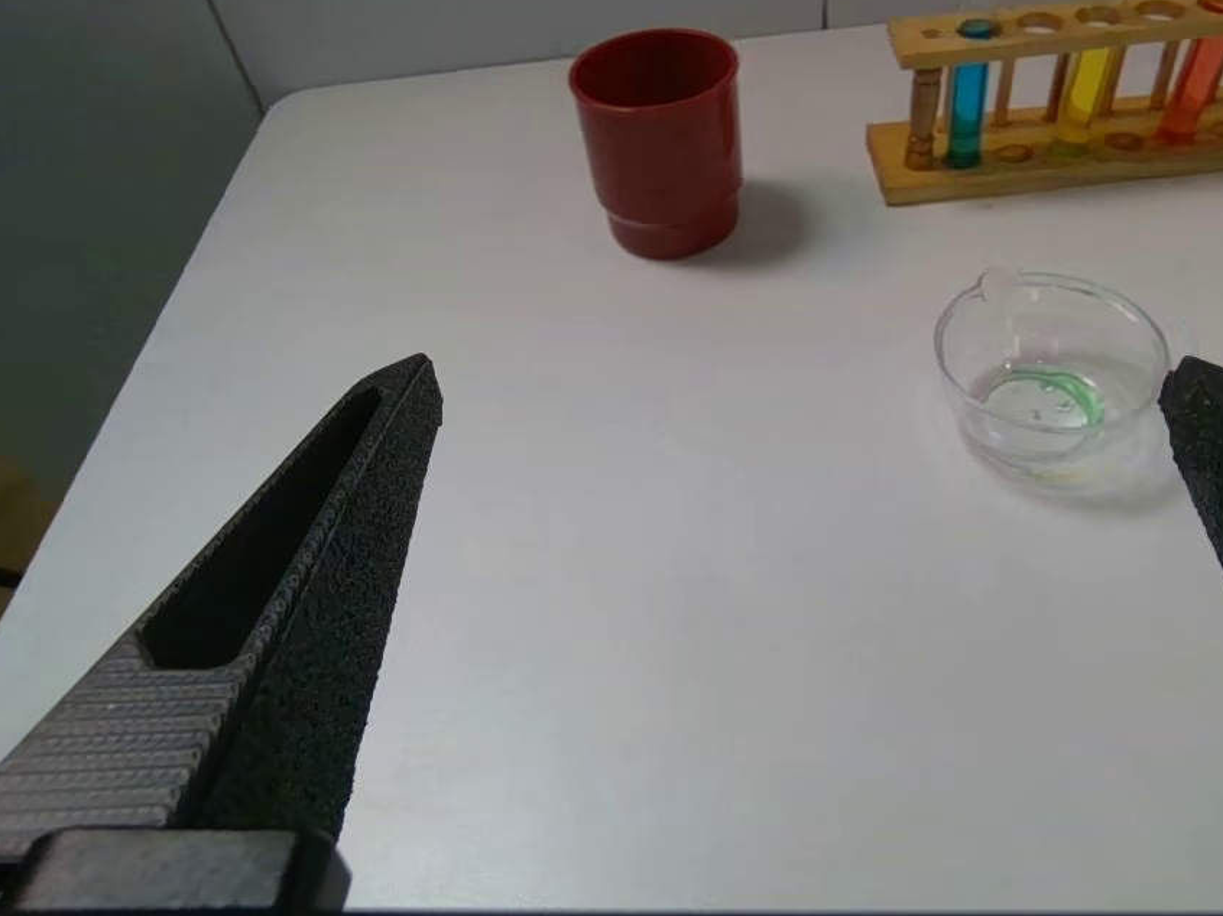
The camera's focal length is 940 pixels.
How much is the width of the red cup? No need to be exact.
approximately 7 centimeters
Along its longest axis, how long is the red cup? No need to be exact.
approximately 11 centimeters
